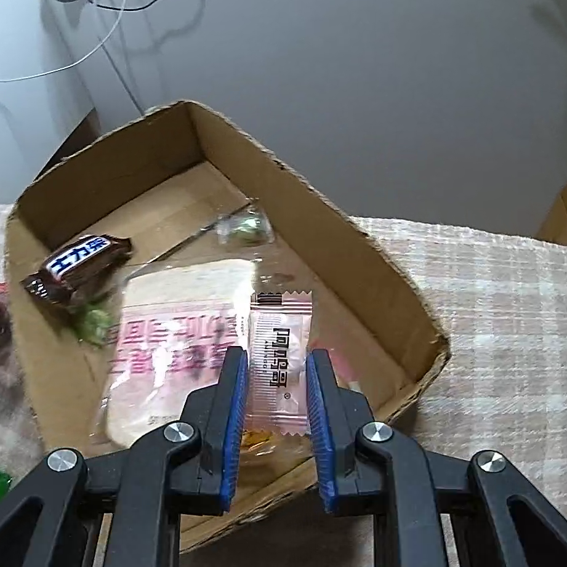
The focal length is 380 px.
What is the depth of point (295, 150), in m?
0.691
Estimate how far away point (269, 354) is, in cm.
12.4
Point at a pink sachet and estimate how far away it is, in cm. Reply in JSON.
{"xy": [281, 317], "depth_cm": 12.8}
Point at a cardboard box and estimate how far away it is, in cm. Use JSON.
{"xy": [175, 170], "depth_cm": 30.7}
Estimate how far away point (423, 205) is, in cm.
71.4
